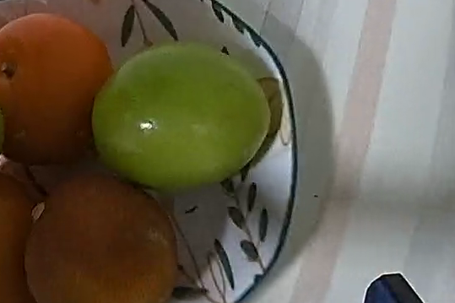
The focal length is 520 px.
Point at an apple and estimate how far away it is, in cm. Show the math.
Position in the image: (184, 113)
Edge pixels: (94, 135), (264, 95)
Size in pixels = sqrt((264 - 94)**2 + (135 - 95)**2) = 175 px
Actual size ~ 6.0 cm
Depth = focal length * actual size / size in pixels = 520 * 6.0 / 175 = 17.8 cm
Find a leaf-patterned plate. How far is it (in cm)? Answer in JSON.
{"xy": [231, 224], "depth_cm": 19.5}
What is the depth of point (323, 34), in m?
0.219
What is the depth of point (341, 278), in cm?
19.1
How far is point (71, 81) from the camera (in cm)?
19.2
